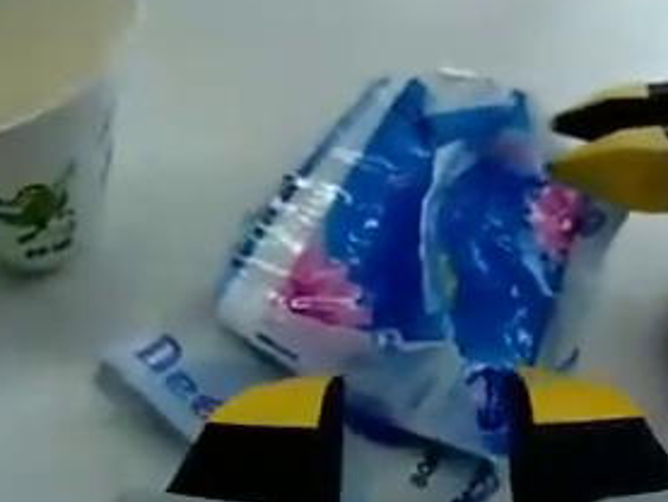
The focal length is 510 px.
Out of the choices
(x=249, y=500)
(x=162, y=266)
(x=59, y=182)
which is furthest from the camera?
(x=162, y=266)

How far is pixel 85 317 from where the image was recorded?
0.153m

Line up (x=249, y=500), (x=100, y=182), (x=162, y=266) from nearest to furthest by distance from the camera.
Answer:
1. (x=249, y=500)
2. (x=100, y=182)
3. (x=162, y=266)

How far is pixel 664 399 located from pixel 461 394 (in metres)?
0.129

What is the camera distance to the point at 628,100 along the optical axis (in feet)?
0.610

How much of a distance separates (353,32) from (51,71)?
171 mm

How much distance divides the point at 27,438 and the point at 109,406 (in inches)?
1.19

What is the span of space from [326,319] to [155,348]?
52 mm

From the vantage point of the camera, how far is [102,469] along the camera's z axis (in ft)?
0.439

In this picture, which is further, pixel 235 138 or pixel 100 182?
pixel 235 138

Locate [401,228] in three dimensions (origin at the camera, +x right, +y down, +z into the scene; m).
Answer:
(0.023, -0.008, 0.174)

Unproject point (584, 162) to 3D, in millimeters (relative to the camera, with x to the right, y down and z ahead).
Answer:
(86, -28, 159)

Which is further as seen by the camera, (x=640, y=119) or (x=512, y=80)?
(x=512, y=80)

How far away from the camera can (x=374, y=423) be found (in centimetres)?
15.5

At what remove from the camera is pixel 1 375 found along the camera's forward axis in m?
0.135

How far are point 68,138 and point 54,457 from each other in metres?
0.094

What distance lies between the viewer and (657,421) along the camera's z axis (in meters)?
0.196

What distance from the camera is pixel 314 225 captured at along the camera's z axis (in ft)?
0.562

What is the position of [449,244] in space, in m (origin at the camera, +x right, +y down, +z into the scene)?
(0.041, -0.002, 0.177)

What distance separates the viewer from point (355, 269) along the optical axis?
16.5 centimetres

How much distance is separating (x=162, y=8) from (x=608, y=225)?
0.804 ft

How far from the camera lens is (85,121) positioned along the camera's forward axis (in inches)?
4.23
